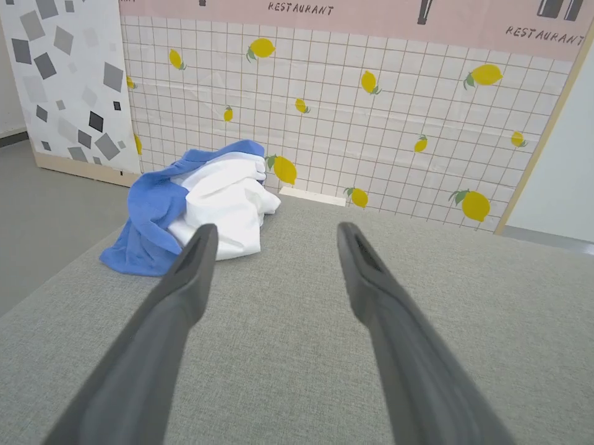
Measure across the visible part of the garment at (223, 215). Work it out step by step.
Actual size ≈ 11.6 cm
Endpoints: (204, 165), (239, 256)
Size in pixels = √((239 - 204)² + (256 - 165)²) = 97 px
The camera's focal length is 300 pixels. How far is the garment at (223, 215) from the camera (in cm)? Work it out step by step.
Distance from the camera = focal length · actual size / size in pixels = 300 · 11.6 / 97 = 35.9 cm
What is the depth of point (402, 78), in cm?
78.9
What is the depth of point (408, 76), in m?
0.782
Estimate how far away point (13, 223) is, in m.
1.016
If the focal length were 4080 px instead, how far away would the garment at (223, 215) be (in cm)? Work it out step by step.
Distance from the camera = focal length · actual size / size in pixels = 4080 · 11.6 / 97 = 487.9 cm
